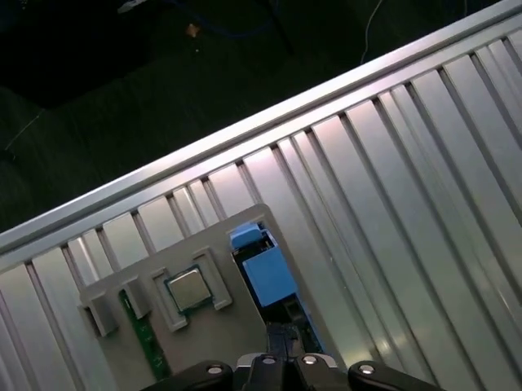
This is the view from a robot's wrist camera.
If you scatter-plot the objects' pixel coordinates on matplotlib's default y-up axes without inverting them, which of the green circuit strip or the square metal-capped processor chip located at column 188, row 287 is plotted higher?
the green circuit strip
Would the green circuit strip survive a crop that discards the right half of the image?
yes
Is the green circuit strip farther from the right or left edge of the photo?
right
